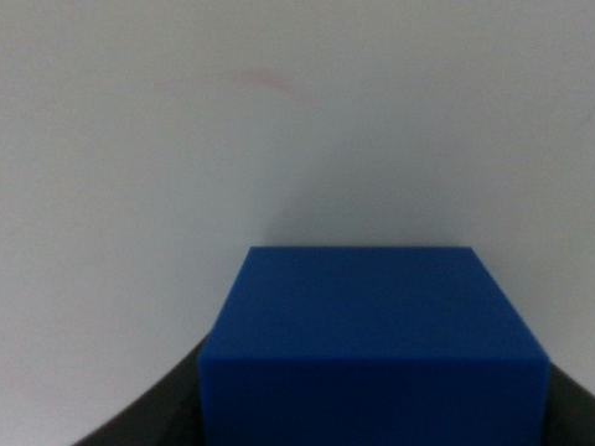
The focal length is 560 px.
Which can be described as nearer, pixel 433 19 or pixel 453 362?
pixel 453 362

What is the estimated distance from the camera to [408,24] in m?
0.111

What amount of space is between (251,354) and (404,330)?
25mm

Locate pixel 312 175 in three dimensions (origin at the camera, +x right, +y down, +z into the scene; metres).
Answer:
(0.003, -0.010, 0.121)

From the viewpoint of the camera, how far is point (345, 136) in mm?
119

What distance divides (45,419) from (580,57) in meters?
0.150

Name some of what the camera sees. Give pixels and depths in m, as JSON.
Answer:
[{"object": "blue cube", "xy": [376, 341], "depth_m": 0.088}]

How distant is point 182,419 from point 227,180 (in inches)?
2.17

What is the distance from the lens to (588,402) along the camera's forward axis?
0.086 meters

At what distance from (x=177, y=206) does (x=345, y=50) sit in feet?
0.163

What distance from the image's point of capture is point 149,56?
0.118 m

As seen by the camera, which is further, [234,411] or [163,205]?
[163,205]

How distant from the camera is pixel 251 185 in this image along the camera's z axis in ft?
0.404

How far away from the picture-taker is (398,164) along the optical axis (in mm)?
119

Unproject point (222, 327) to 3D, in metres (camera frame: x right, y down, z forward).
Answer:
(-0.012, 0.017, 0.093)

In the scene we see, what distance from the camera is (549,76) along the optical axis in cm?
11.2

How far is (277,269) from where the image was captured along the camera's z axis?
115 mm
